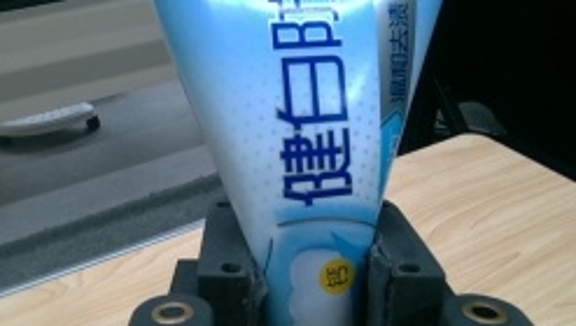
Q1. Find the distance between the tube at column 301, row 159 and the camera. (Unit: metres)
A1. 0.08 m, roughly.

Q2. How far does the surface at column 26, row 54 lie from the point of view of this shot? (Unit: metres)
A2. I'd say 1.28 m.

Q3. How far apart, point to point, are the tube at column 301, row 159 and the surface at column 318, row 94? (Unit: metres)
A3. The distance is about 0.01 m.

